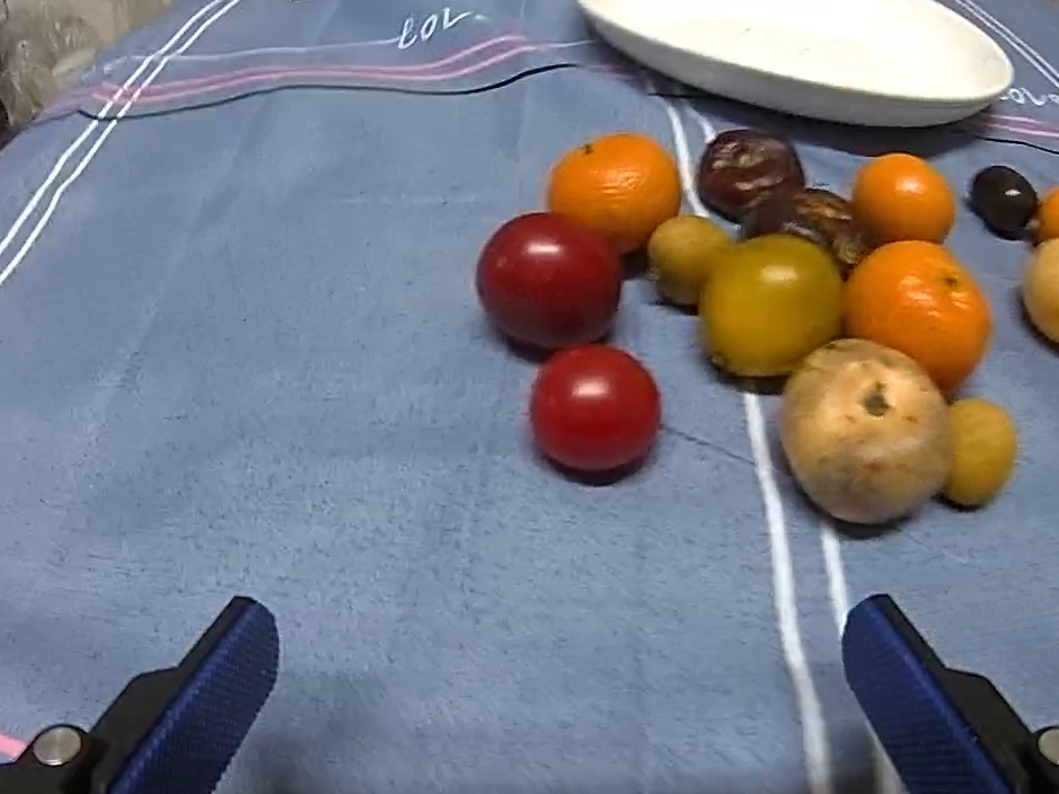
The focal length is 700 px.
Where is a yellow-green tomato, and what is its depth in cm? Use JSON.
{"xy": [770, 305], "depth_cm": 17.3}
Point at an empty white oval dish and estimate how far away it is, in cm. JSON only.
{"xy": [791, 32], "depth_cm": 36.2}
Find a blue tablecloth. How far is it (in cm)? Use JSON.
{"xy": [334, 500], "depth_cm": 16.7}
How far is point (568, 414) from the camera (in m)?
0.159
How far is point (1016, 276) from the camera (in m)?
0.225
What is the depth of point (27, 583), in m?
0.146
